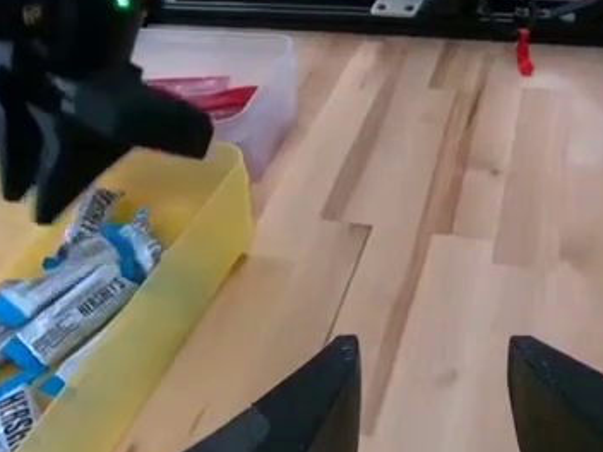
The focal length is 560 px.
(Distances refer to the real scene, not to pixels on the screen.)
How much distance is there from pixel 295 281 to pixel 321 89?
23.6cm

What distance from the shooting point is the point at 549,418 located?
7.8 cm

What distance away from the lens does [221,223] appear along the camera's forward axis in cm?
36.7

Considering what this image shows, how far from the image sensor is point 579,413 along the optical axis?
0.223ft

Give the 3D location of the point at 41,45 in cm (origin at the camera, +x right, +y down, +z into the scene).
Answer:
(-12.3, -8.6, 29.3)

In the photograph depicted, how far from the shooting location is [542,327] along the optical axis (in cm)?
31.3

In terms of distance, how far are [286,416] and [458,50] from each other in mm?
546

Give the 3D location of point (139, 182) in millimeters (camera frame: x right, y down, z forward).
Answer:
(-121, -32, 449)

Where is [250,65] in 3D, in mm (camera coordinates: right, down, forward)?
(-43, -142, 517)

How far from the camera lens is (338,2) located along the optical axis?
639 mm

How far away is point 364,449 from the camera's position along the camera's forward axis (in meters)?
0.283

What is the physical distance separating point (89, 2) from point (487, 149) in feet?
0.961

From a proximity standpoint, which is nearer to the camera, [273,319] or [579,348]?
[579,348]

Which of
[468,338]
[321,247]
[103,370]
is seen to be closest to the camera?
[103,370]

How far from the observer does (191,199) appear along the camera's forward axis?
434 mm

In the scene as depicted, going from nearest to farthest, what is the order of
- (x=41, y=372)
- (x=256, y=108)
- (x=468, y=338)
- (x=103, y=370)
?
(x=103, y=370)
(x=468, y=338)
(x=41, y=372)
(x=256, y=108)

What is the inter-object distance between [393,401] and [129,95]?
0.673ft

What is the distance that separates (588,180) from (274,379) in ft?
0.884

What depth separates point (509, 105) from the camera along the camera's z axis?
47.3 centimetres

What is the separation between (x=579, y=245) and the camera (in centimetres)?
35.1

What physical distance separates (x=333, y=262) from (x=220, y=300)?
0.259 feet

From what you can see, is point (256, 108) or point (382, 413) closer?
point (382, 413)

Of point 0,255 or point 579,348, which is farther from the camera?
point 0,255
